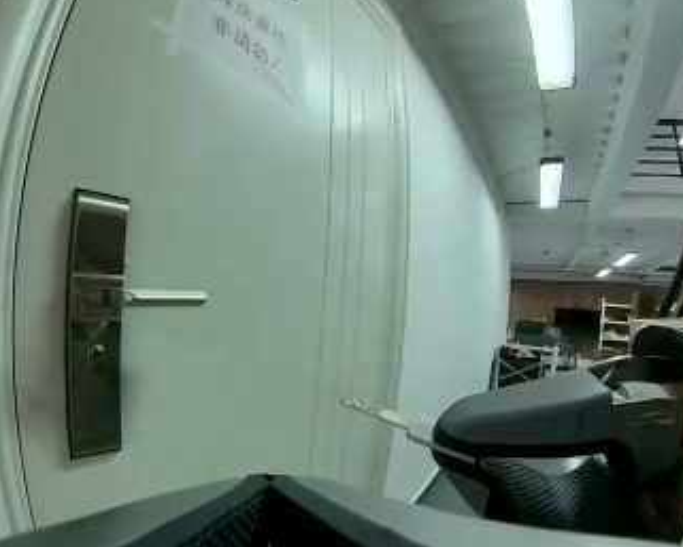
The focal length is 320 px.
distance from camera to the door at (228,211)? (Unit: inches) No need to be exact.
About 19 inches.

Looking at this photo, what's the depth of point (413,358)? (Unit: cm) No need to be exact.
The camera is 116 centimetres from point (413,358).

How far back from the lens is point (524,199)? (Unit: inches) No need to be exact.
158 inches from the camera.

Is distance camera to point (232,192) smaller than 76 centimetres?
yes

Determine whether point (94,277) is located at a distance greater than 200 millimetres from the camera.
yes

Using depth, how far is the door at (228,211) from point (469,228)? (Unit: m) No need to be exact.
About 1.83 metres apart.

